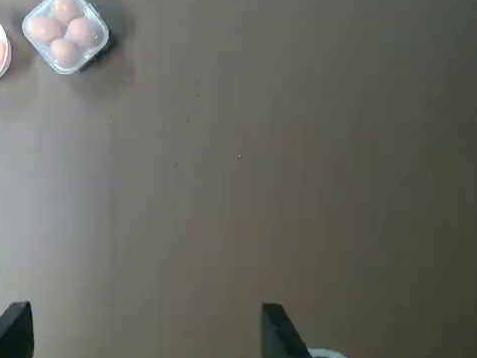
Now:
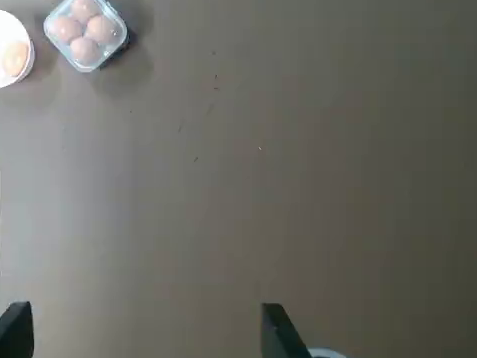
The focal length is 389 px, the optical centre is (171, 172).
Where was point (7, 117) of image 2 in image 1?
out of view
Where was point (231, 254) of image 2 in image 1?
[209, 260]
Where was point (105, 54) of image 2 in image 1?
[85, 56]
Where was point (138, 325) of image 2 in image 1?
[114, 333]
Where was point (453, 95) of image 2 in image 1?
[423, 108]
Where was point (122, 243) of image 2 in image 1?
[99, 249]
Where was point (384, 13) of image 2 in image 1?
[360, 27]
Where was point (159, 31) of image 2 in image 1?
[141, 35]
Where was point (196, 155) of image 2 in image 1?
[176, 161]
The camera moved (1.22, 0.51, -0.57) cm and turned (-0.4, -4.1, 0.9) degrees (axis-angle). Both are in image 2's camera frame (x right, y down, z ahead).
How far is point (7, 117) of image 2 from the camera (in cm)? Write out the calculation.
Match in image 1: out of view, so can't triangulate
Depth ≈ 64.7 cm
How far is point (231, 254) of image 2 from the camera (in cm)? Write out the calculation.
Match in image 1: (209, 260)
Lens distortion: small
With the camera's turn undone = (209, 260) rotated by (0.4, 4.1, -0.9) degrees = (239, 257)
Shift in x = 239 − 231 = 8 px, too small to triangulate
Depth ≈ 64.9 cm
